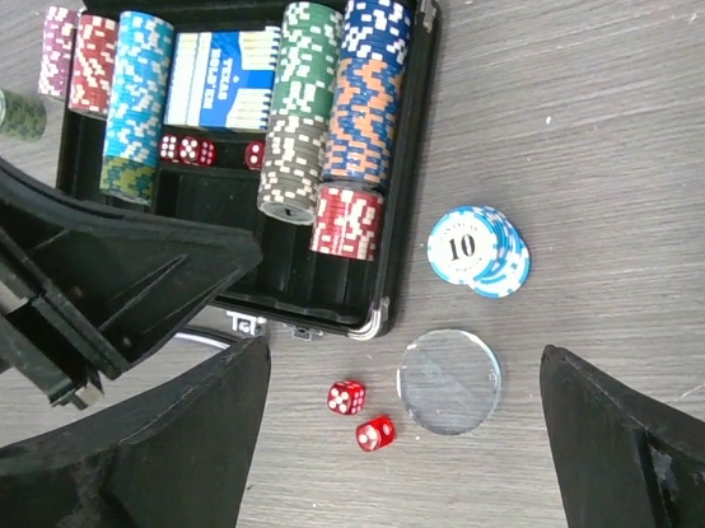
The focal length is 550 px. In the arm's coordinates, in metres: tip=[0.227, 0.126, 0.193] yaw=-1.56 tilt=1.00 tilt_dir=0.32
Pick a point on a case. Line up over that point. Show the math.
Case: pixel (323, 293)
Going straight down, the gripper lands at: (541, 338)
Error right in the image: about -0.132 m
Error up in the image: about 0.026 m
Image right, in the arm's axes = (cos(yaw), sin(yaw)) = (cos(-1.56), sin(-1.56)) = (0.011, -1.000)
Image up, in the arm's axes = (-sin(yaw), cos(yaw)) = (1.000, 0.011)
Move = error right * image right + error up * image up = -0.132 * (0.011, -1.000) + 0.026 * (1.000, 0.011) = (0.025, 0.132) m
Target = tip + move = (0.227, 0.126) + (0.025, 0.132) = (0.252, 0.258) m
Length of the move = sqrt(0.025^2 + 0.132^2) = 0.134 m
Lined up before moving (within 0.02 m)? 0.134 >= 0.02, so no
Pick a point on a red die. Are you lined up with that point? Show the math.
Red die: pixel (376, 433)
Going straight down, the gripper lands at: (541, 338)
Error right in the image: about -0.098 m
Error up in the image: about -0.059 m
Image right, in the arm's axes = (cos(yaw), sin(yaw)) = (cos(-1.56), sin(-1.56)) = (0.011, -1.000)
Image up, in the arm's axes = (-sin(yaw), cos(yaw)) = (1.000, 0.011)
Move = error right * image right + error up * image up = -0.098 * (0.011, -1.000) + (-0.059) * (1.000, 0.011) = (-0.060, 0.097) m
Target = tip + move = (0.227, 0.126) + (-0.060, 0.097) = (0.167, 0.223) m
Length of the move = sqrt((-0.060)^2 + 0.097^2) = 0.114 m
Lined up (within 0.02 m)? 0.114 >= 0.02, so no
